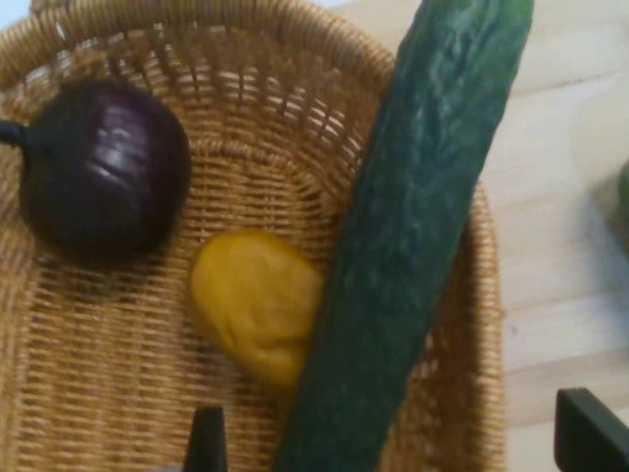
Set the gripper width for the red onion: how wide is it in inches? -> 2.9 inches
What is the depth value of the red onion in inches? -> 11.8 inches
